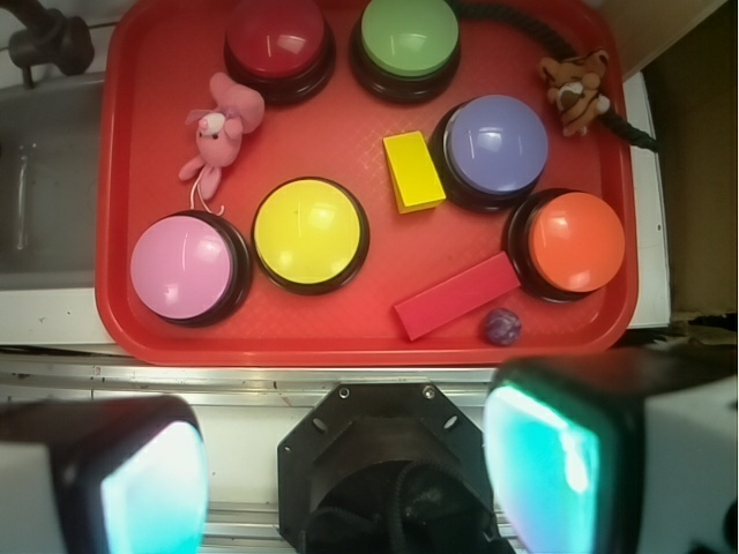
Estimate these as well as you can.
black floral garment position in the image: black floral garment not found
tiger plush pixel: <576, 91>
